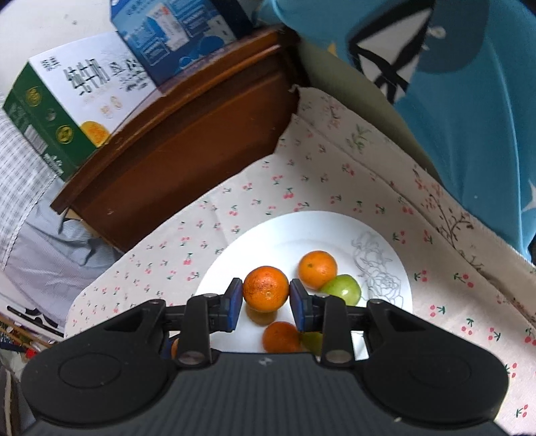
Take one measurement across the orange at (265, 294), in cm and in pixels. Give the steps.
Physical size ≈ 2.8 cm
Edge pixels: (265, 266), (265, 312)
Apparent size = 312 − 266 = 46 px
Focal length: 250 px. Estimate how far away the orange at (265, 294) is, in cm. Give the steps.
Depth = focal length × physical size ÷ apparent size = 250 × 2.8 ÷ 46 = 15.2 cm
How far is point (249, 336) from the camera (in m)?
0.211
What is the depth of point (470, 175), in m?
0.095
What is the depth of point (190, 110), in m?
0.306
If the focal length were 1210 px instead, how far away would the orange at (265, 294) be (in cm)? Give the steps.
Depth = focal length × physical size ÷ apparent size = 1210 × 2.8 ÷ 46 = 73.7 cm
